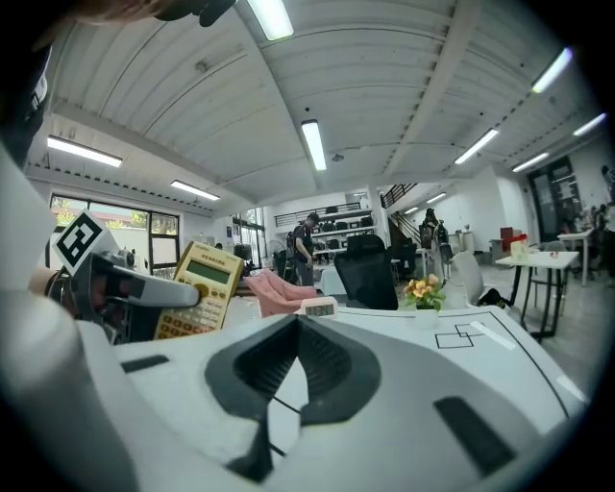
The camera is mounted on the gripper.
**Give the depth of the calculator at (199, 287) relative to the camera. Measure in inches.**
6.0

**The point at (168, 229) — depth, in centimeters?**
331.6

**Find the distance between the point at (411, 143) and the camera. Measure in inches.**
77.6

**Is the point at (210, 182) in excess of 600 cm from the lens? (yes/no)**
no

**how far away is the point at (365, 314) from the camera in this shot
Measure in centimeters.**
50.0

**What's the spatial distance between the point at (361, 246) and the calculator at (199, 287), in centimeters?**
113.3

